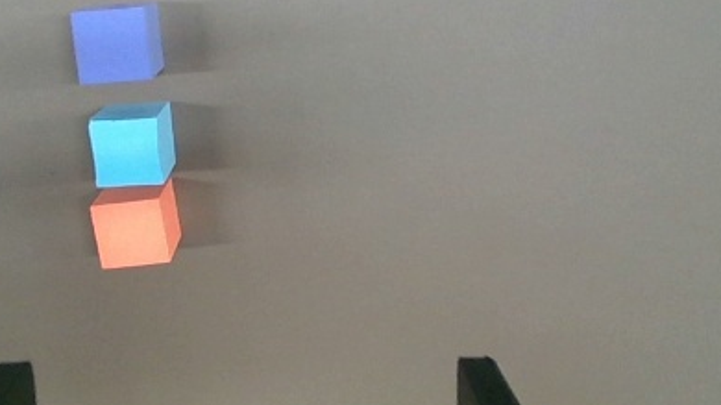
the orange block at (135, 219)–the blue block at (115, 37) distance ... 16 centimeters
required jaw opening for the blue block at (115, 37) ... 7 centimeters
